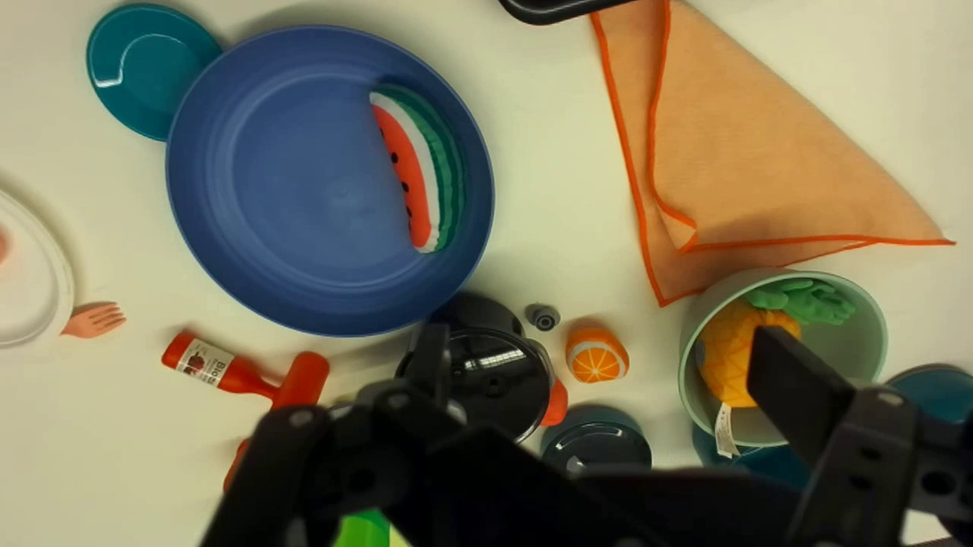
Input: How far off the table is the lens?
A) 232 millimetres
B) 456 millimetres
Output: B
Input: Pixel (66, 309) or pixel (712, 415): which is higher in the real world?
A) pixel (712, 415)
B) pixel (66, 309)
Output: A
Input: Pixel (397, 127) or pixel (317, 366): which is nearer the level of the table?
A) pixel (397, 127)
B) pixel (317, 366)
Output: B
